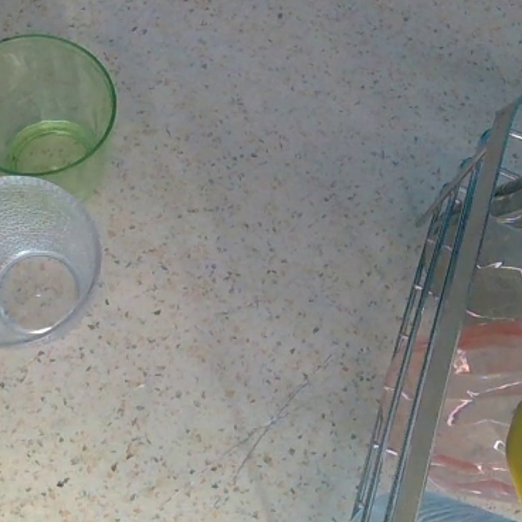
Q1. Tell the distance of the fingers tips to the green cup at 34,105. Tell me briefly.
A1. It's 27.4cm.

